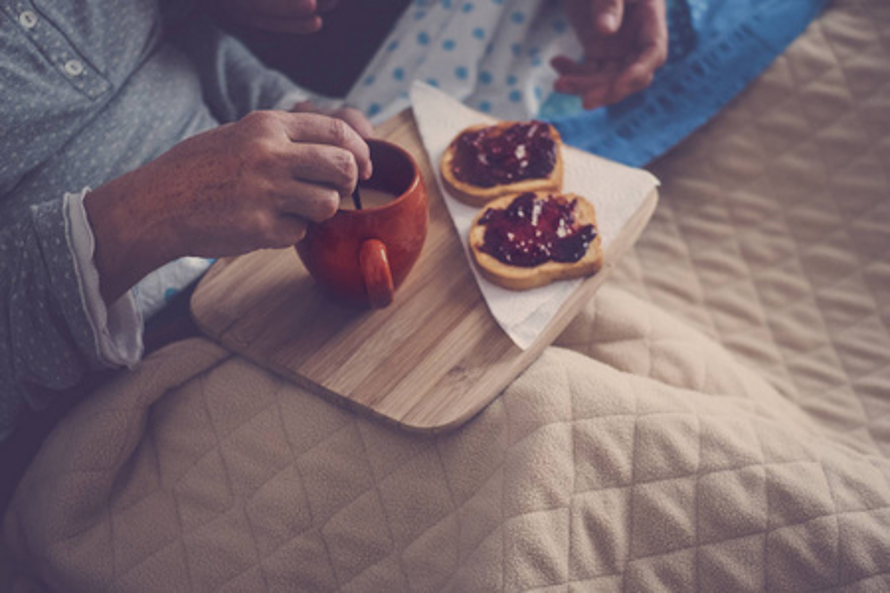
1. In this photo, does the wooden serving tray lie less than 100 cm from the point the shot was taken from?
yes
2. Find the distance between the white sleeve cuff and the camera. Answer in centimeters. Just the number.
61.1
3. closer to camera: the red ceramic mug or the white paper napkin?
red ceramic mug
